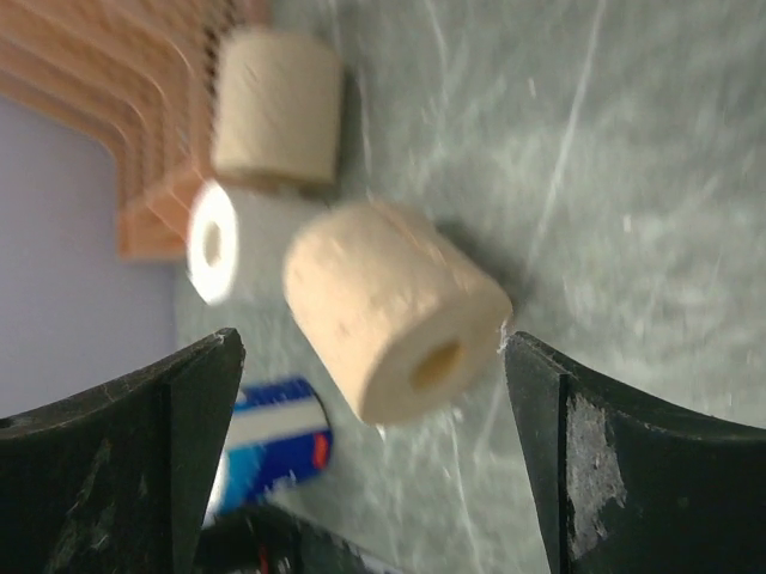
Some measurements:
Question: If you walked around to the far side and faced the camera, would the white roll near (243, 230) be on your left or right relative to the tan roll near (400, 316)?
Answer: right

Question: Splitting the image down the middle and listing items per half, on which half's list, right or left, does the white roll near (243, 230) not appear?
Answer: right

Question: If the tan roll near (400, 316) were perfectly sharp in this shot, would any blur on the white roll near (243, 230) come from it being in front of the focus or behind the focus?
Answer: behind the focus

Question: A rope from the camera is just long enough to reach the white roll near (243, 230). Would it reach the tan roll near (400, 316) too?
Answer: yes

